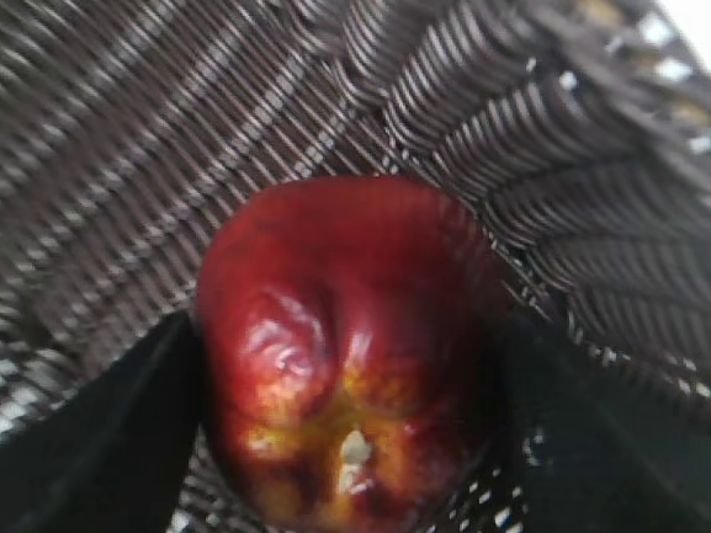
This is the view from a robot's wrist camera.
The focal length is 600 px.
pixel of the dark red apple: (344, 357)
